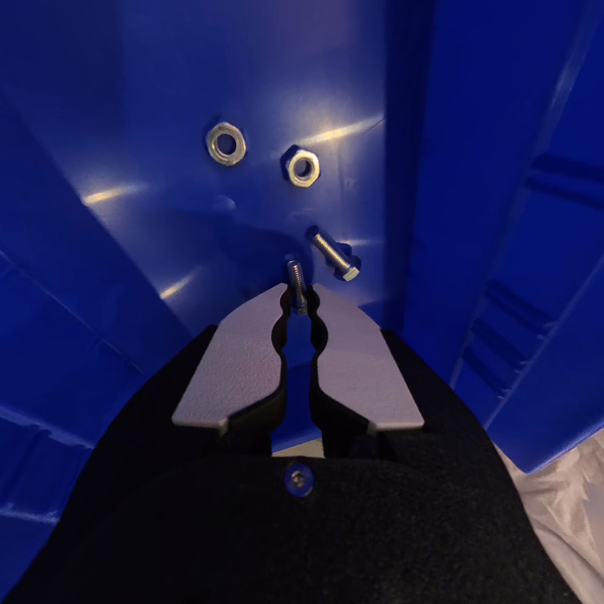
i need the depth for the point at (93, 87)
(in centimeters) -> 8.0 cm
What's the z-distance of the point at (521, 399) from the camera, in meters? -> 0.113 m
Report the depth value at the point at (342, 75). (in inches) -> 3.6 in
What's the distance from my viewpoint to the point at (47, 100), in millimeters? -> 80 mm
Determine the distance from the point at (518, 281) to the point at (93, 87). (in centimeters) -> 15.8 cm
